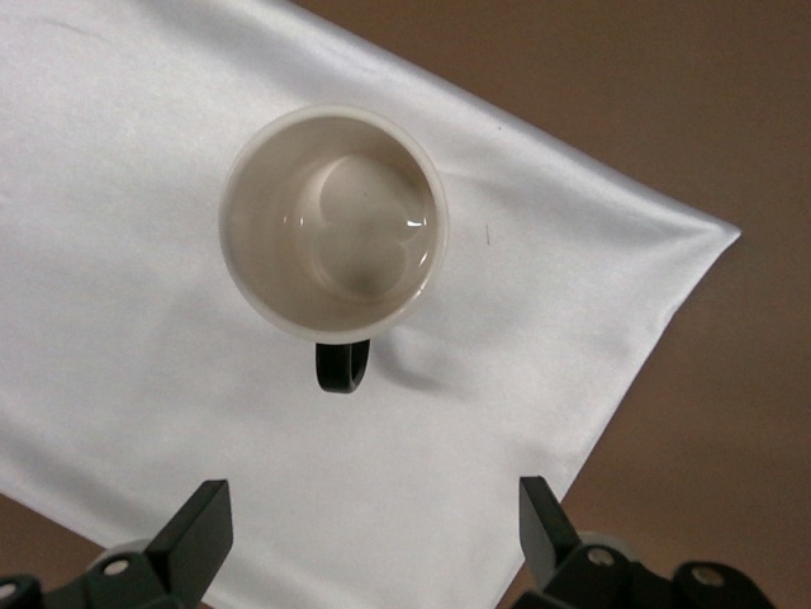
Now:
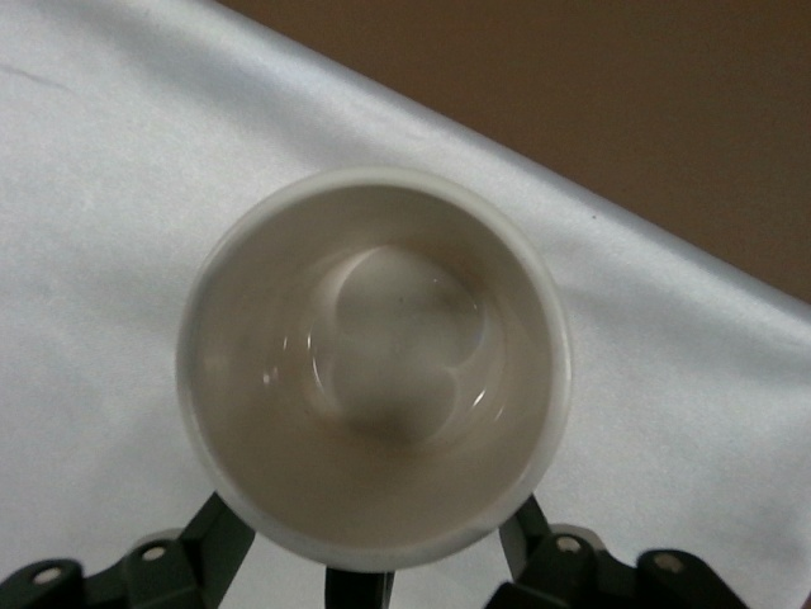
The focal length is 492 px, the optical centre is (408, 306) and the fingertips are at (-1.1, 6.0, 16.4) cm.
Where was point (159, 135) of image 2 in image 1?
[177, 74]
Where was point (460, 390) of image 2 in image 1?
[409, 256]
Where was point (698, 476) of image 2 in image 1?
[573, 311]
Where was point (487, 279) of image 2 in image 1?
[423, 177]
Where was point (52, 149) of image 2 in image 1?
[98, 87]
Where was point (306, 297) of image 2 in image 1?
[296, 193]
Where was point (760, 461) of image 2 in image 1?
[612, 298]
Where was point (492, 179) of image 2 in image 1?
[428, 102]
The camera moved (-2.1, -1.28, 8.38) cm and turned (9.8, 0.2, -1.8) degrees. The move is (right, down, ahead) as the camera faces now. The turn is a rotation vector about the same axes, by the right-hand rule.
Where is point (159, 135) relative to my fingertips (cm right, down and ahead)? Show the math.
Same point in image 1: (177, 74)
Lens distortion: small
With the camera's turn undone = (177, 74) rotated by (-9.8, -0.2, 1.8) degrees = (195, 163)
Disparity in x = 195 − 159 = 36 px
Pixels from centre = 195 − 408 = -213 px
Depth = (focal length × move right − pixels from centre × move ahead) ÷ disparity = (492 × (-2.1) − (-213) × 8.38) ÷ 36 = (-1033.2 − (-1784.94)) ÷ 36 = 751.74 ÷ 36 = 20.9 cm
Right of the camera ≈ -10.8 cm
Down from the camera ≈ -7.3 cm
Offset = (right, down, depth) − fingertips = (-10.8, -7.3, 20.9) − (-1.1, 6.0, 16.4) = (-9.7, -13.3, 4.5) cm
Between the fingers? no
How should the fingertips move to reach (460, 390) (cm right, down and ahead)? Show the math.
Same point in image 1: (409, 256)
Lens distortion: small
With the camera's turn undone = (409, 256) rotated by (-9.8, -0.2, 1.8) degrees = (408, 340)
Disparity in x = 408 − 460 = -52 px
Pixels from centre = 408 − 408 = 0 px
Depth = (focal length × move right − pixels from centre × move ahead) ÷ disparity = (492 × (-2.1) − 0 × 8.38) ÷ (-52) = (-1033.2 − 0) ÷ (-52) = -1033.2 ÷ (-52) = 19.9 cm
Right of the camera = (x − centre x) × depth ÷ focal length = (460 − 408) × 19.9 ÷ 492 = 2.1 cm
Down from the camera = (y − centre y) × depth ÷ focal length = (390 − 306) × 19.9 ÷ 492 = 3.4 cm
Offset = (right, down, depth) − fingertips = (2.1, 3.4, 19.9) − (-1.1, 6.0, 16.4) = (3.2, -2.6, 3.5) cm
Between the fingers? no
